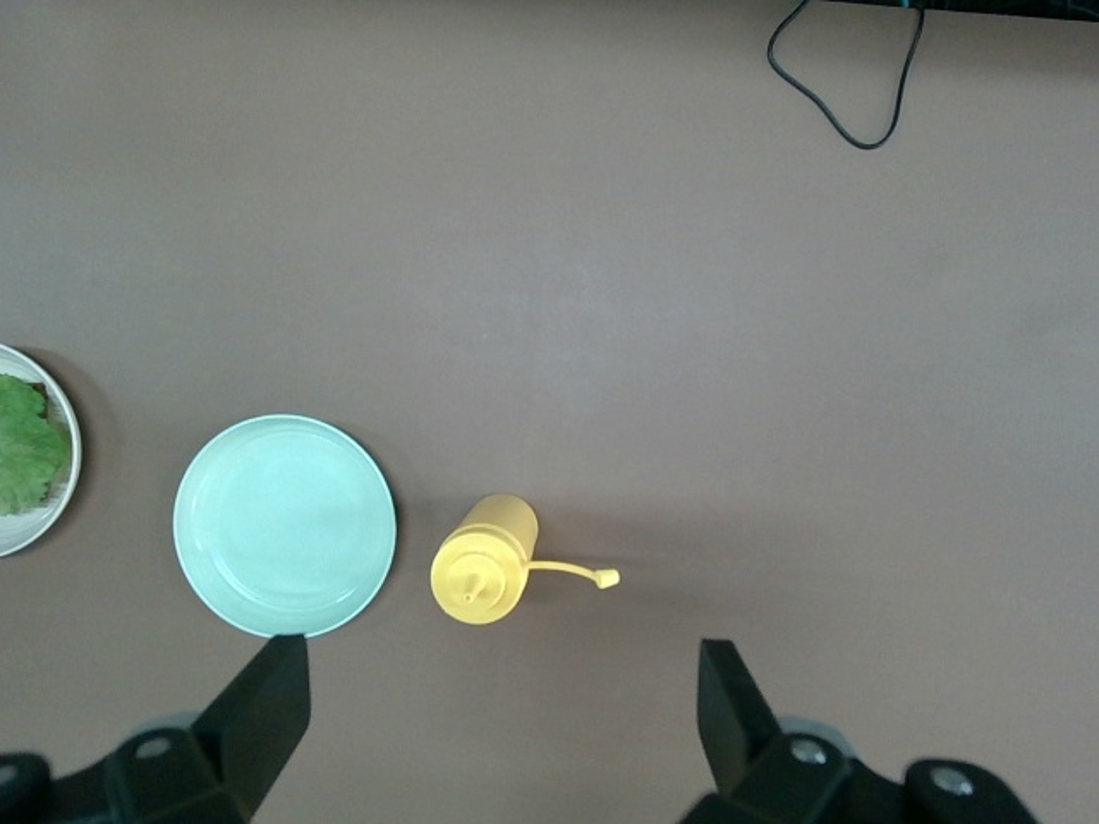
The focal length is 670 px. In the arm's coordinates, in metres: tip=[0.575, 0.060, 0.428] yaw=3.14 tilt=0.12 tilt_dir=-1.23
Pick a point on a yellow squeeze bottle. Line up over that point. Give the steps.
Yellow squeeze bottle: at (483, 565)
Going straight down, the gripper lands at: (556, 479)
Offset right in the picture ≈ -0.043 m
Offset up in the picture ≈ -0.037 m
Picture right, in the arm's axes = (cos(yaw), sin(yaw)) = (cos(3.14), sin(3.14)) = (-1.000, 0.002)
Picture up, in the arm's axes = (-sin(yaw), cos(yaw)) = (-0.002, -1.000)
Move = offset right * picture right + offset up * picture up = -0.043 * (-1.000, 0.002) + (-0.037) * (-0.002, -1.000) = (0.043, 0.037) m
Target = tip + move = (0.575, 0.060) + (0.043, 0.037) = (0.618, 0.097) m
Distance to move = sqrt(0.043^2 + 0.037^2) = 0.057 m
Lined up to begin with (within 0.02 m)? 0.057 >= 0.02, so no
